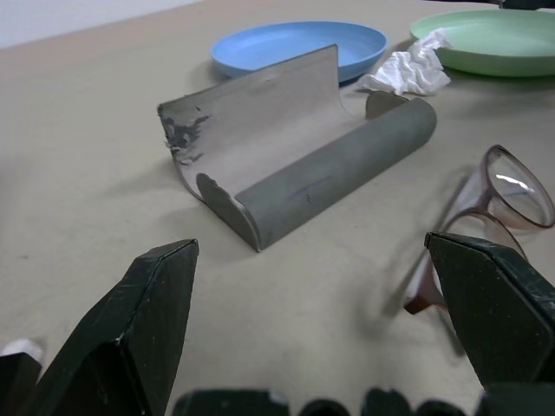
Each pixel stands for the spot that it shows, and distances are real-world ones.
[request] Determine the distance from the point at [59, 175] to the point at [412, 158].
[reply] Just about 0.238 meters.
[request] Which is farther out, the point at [359, 122] or the point at [412, 158]?
[reply] the point at [359, 122]
[request] How much distance separates the camera from the point at [260, 109]?
[reply] I'd estimate 0.233 meters.
[request] What is the distance between the camera and the point at [59, 175]?
[reply] Somewhere near 0.229 meters.
